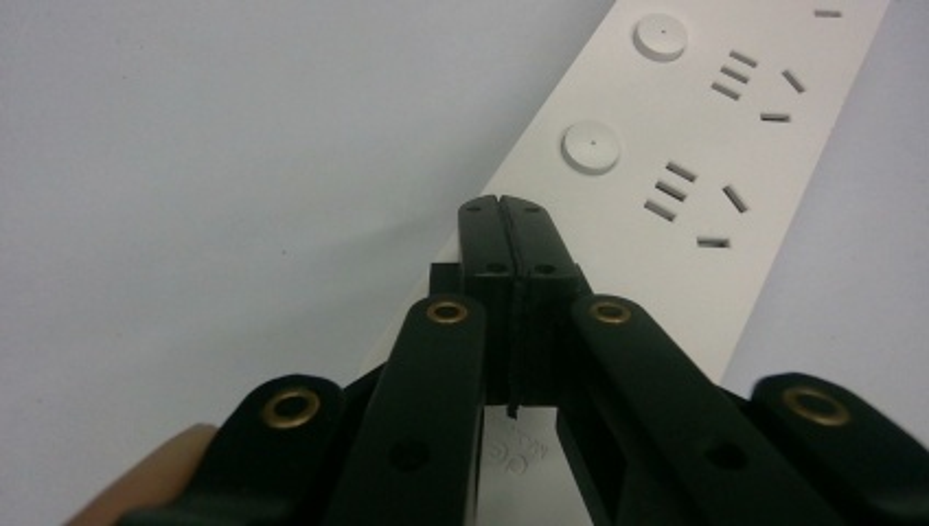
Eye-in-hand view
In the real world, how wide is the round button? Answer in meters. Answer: 0.015
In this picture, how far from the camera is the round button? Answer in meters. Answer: 0.122
